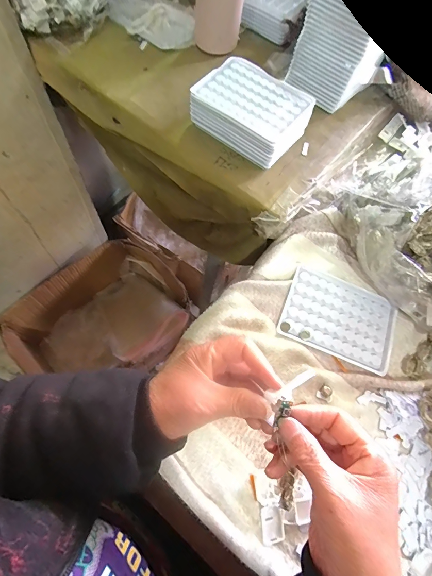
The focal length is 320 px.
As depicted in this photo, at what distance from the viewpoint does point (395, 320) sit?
375mm

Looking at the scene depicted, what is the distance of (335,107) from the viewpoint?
1.520 ft

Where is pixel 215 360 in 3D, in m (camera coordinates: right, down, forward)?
(-0.001, 0.056, 0.247)

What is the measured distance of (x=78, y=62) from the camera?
0.461 meters

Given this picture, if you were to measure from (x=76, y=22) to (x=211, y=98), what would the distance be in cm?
27.9

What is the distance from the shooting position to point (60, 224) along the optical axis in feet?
2.423

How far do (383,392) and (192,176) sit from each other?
34.4 centimetres

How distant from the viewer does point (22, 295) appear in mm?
779

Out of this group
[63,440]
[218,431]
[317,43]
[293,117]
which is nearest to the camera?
[63,440]

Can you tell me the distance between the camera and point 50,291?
83.4 cm

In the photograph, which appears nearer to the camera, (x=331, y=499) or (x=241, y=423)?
(x=331, y=499)

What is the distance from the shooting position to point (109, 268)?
94.3cm

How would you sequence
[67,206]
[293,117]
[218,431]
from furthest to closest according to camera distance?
1. [67,206]
2. [293,117]
3. [218,431]

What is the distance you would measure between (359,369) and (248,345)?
177 mm

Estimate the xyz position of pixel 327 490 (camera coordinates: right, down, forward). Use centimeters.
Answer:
(6.9, 12.5, 19.7)

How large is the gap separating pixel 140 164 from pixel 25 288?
45.3 centimetres

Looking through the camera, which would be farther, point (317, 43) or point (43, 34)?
point (43, 34)

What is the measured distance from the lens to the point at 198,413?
0.754 ft

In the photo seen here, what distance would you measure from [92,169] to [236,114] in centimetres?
74.4

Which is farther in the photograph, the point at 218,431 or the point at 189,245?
the point at 189,245

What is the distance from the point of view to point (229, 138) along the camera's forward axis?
408 mm

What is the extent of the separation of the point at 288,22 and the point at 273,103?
21.3 cm

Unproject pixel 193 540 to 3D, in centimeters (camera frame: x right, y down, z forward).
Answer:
(-2.0, 22.5, 28.4)
